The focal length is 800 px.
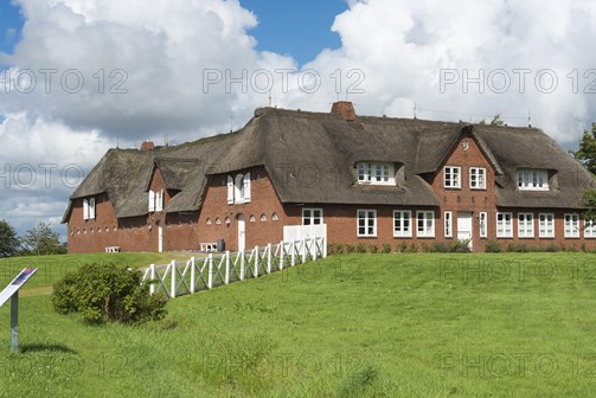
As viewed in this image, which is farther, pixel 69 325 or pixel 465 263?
pixel 465 263

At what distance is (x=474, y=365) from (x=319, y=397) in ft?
11.7

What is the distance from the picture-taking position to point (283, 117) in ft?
154

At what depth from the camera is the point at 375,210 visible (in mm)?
44649

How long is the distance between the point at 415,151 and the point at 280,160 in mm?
9450

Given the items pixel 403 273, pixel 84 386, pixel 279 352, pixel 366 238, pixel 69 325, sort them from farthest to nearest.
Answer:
pixel 366 238, pixel 403 273, pixel 69 325, pixel 279 352, pixel 84 386

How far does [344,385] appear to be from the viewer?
12.1 meters

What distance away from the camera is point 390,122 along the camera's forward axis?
5002 cm

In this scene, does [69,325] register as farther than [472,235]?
No

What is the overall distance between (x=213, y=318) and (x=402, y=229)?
2562cm

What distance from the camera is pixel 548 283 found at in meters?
26.2

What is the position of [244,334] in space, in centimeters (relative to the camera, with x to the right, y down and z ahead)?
(-119, 302, 1778)

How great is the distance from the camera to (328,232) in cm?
4320

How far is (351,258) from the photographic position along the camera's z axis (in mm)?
34237

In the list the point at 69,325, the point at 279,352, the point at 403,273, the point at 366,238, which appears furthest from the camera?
the point at 366,238

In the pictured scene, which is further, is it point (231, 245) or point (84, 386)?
point (231, 245)

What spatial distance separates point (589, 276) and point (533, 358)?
47.3 ft

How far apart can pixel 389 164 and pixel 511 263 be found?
16.5 metres

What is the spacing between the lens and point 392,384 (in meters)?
12.2

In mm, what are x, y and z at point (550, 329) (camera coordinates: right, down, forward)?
(5649, 2931, 17716)

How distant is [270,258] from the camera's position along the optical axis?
106 feet

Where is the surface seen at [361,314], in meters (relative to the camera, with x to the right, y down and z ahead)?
(1.69, 3.05, 21.05)

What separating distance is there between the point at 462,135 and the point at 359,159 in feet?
22.9
